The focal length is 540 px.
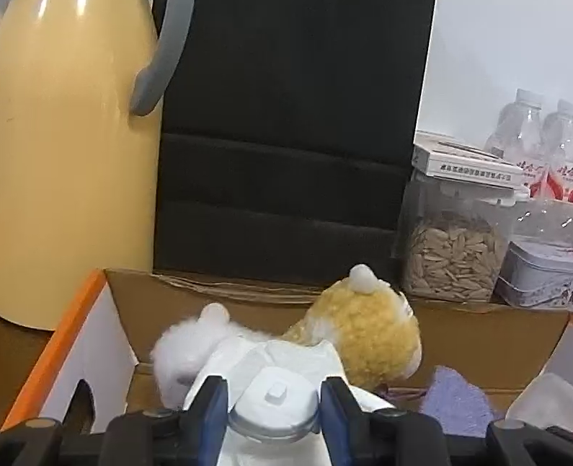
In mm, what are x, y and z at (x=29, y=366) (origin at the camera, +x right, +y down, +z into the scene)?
(-168, 86, 316)

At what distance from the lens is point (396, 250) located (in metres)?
0.534

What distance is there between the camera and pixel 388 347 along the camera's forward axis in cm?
24.9

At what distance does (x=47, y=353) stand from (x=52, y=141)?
164 mm

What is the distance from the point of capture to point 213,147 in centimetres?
48.0

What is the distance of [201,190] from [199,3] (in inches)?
6.77

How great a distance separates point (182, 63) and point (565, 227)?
18.42 inches

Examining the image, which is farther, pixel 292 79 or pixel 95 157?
pixel 292 79

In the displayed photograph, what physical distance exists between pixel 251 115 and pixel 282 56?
6.1cm

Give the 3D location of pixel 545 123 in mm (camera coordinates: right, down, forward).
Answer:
(315, -135, 594)

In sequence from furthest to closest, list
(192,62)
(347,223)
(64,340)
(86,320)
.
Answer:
(347,223)
(192,62)
(86,320)
(64,340)

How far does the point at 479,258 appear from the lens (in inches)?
19.88

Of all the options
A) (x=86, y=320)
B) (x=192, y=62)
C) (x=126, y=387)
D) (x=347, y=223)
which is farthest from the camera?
(x=347, y=223)

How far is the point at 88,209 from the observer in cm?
34.4

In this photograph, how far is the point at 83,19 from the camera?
0.311 metres

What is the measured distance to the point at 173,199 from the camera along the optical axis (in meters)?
0.490

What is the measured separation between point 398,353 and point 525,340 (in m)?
0.151

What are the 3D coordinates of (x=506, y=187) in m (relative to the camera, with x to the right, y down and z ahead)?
(0.201, -0.043, 0.464)

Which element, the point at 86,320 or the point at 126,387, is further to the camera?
the point at 126,387

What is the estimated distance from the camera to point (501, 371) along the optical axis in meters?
0.355

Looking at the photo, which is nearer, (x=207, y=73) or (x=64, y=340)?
(x=64, y=340)

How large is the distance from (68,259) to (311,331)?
0.185 meters

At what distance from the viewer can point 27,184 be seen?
1.074 feet
